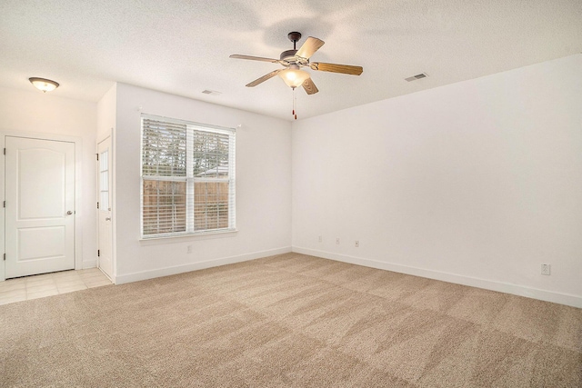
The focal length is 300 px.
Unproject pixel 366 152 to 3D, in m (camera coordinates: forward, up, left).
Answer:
(5.16, 0.72, -1.31)

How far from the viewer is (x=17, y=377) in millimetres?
2061

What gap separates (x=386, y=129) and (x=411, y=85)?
0.83m

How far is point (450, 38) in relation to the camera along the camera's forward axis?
292cm

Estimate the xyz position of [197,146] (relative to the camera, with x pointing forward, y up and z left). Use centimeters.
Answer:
(497, 79, 155)

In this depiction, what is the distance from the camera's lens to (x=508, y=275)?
12.2 feet

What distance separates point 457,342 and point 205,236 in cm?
381

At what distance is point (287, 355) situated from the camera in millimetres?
2318

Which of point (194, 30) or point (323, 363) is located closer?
point (323, 363)

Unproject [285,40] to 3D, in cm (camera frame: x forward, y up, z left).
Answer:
(296, 152, 6)

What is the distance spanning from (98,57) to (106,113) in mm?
1389

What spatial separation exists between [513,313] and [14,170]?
264 inches

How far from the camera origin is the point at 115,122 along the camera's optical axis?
414 cm

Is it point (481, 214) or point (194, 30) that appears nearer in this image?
point (194, 30)

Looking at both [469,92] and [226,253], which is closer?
[469,92]

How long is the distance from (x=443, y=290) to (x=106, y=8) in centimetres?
463

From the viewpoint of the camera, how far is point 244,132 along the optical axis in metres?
5.55

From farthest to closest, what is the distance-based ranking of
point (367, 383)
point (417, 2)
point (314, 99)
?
point (314, 99), point (417, 2), point (367, 383)

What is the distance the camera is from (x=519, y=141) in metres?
3.64

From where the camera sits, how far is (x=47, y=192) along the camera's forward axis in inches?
184

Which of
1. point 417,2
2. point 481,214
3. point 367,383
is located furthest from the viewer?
point 481,214

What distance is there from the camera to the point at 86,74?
12.5 ft

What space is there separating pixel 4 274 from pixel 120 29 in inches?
160
